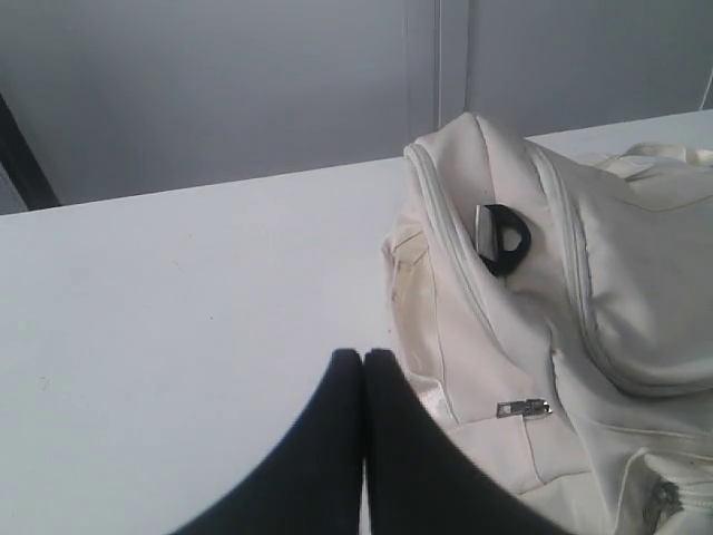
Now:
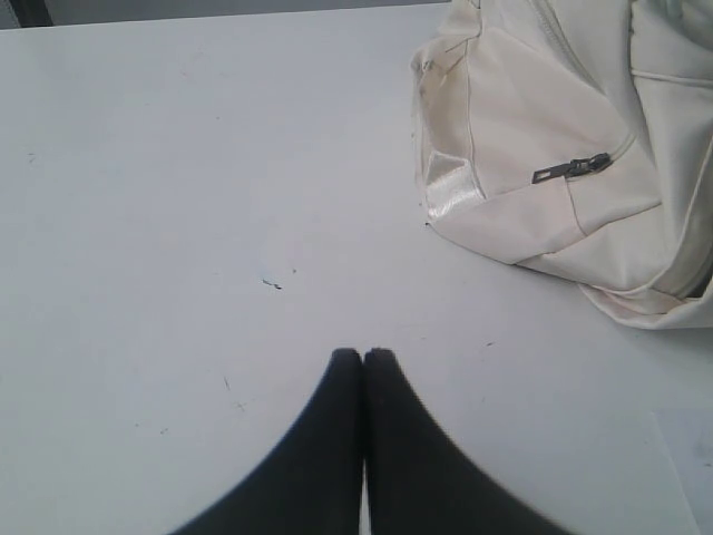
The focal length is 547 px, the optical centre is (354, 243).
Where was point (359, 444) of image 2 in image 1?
on the gripper
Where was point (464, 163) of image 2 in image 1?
[436, 384]
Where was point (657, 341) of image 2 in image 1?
out of view
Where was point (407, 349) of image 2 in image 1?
out of view
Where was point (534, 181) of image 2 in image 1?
[497, 414]
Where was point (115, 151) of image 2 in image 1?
[123, 367]
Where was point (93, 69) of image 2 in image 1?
[91, 262]
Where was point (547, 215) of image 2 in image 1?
[511, 457]
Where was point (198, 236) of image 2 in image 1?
[209, 471]
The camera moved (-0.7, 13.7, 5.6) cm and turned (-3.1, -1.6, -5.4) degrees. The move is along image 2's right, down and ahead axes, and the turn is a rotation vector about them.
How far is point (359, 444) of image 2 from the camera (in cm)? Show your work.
Same point in image 1: it moves with the camera, so can't triangulate
Depth: about 8.3 cm
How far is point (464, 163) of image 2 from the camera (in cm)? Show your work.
Same point in image 1: (436, 384)
Lens distortion: small
Without the rotation = (436, 384) rotated by (3.1, 1.6, 5.4) degrees = (438, 361)
Parallax in y = 361 - 163 = 198 px
Pixels from centre = 361 - 243 = 118 px
Depth = (focal length * move down - pixels from centre * move ahead) / parallax = (547 * 13.7 - 118 * 5.6) / 198 = (7493.9 - 660.8) / 198 = 6833.1 / 198 = 34.5 cm
